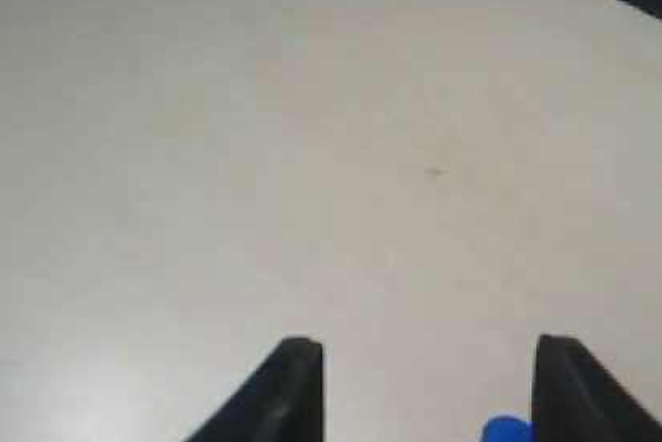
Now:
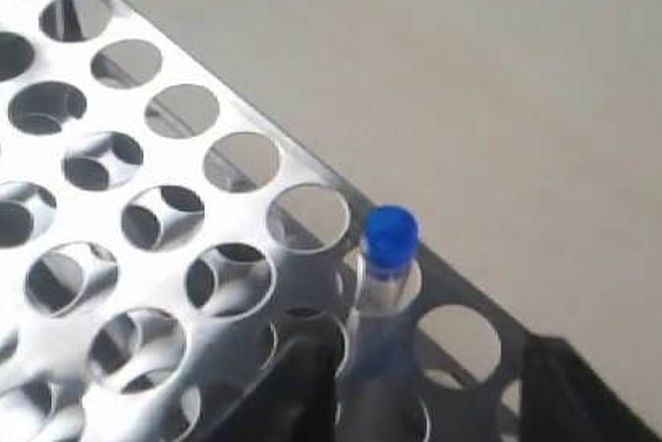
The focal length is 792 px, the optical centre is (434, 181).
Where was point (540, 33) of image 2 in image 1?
out of view
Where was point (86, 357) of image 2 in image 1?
out of view
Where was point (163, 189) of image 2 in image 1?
out of view
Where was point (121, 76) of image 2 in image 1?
out of view
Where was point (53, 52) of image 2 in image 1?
out of view
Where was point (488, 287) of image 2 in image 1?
out of view
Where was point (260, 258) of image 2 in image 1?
out of view
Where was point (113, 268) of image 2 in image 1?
out of view
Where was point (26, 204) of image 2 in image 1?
out of view
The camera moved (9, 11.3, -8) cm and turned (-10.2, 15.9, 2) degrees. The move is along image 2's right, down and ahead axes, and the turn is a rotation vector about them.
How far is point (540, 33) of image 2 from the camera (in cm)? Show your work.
In image 1: out of view, so can't triangulate
Depth by eye ~ 40.9 cm
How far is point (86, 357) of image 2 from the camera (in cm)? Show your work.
In image 1: out of view, so can't triangulate
Depth by eye ~ 18.1 cm
